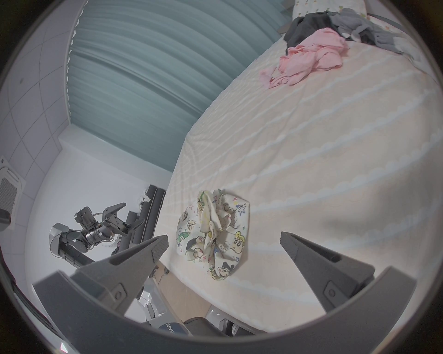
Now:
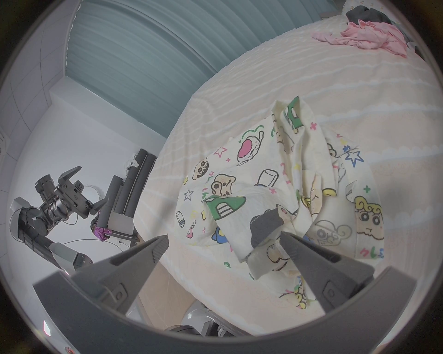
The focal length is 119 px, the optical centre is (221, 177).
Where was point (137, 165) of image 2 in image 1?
[149, 200]
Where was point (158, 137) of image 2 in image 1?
[164, 172]
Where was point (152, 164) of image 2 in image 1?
[162, 197]
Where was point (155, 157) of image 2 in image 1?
[163, 191]
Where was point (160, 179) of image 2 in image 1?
[168, 215]
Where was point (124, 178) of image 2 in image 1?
[138, 213]
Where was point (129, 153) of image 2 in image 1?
[140, 189]
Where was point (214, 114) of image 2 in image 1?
[196, 167]
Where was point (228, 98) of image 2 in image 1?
[204, 153]
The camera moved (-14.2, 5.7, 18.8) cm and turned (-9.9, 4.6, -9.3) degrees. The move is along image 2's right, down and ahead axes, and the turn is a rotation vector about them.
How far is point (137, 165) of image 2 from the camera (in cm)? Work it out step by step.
In image 1: (149, 200)
Lens distortion: too large to triangulate
Depth by eye: about 181.1 cm
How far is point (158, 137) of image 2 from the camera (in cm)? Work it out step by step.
In image 1: (164, 172)
Lens distortion: too large to triangulate
Depth by eye: about 215.2 cm
